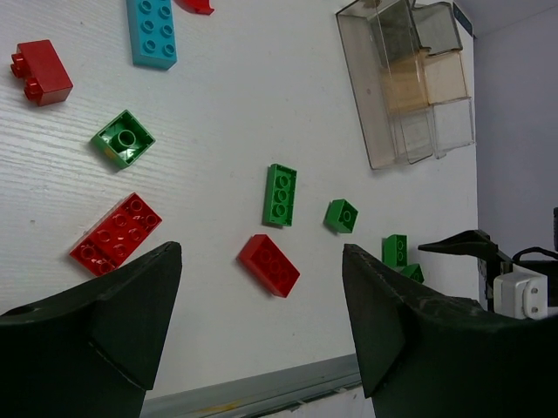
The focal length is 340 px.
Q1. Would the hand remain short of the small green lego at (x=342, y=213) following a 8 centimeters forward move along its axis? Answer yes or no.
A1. Yes

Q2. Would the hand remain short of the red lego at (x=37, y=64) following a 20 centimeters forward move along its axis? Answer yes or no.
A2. No

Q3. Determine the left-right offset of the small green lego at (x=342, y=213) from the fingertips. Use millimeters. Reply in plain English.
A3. The sideways correction needed to align the end effector with the small green lego at (x=342, y=213) is 90 millimeters to the right.

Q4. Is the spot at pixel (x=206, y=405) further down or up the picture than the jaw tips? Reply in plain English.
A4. In the picture, the spot at pixel (x=206, y=405) appears further down.

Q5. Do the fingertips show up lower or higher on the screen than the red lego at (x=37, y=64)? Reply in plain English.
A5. The fingertips are lower in the picture.

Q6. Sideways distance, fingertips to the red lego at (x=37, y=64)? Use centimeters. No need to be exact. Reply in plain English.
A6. The side offset from the fingertips to the red lego at (x=37, y=64) works out to 15 centimeters to the left.

